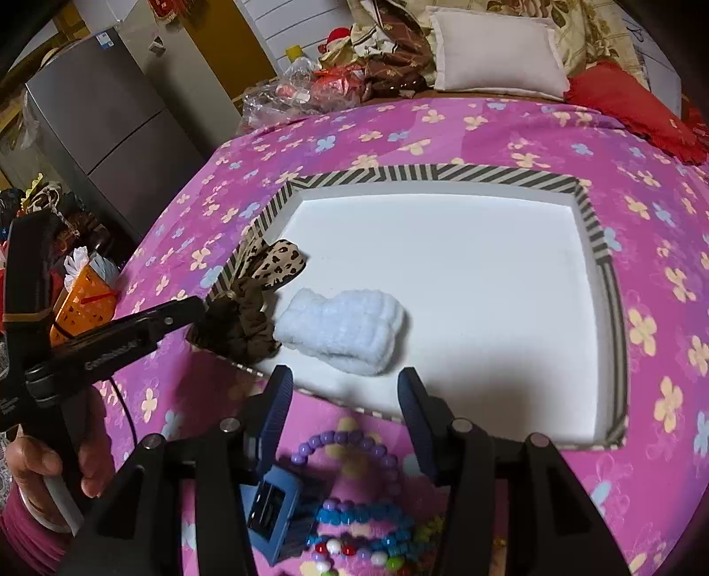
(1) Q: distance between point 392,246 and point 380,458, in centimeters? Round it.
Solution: 17 cm.
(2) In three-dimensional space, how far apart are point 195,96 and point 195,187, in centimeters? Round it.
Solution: 112 cm.
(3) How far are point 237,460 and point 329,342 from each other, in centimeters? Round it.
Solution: 10 cm.
